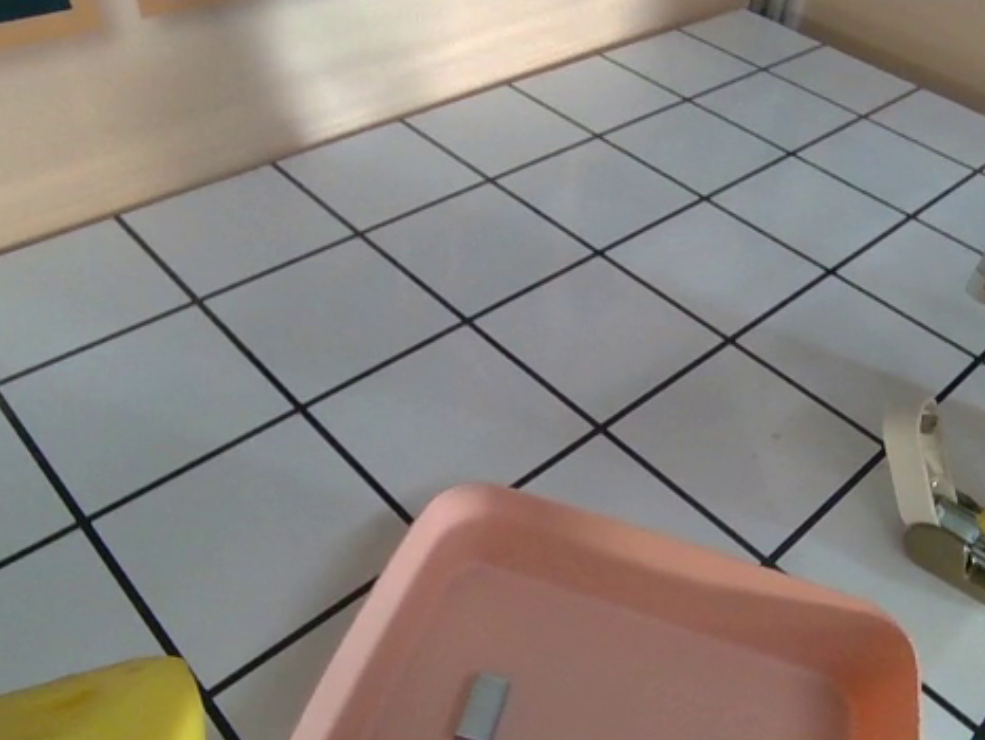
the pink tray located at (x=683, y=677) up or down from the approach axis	down
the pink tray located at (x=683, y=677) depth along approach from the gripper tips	165 mm
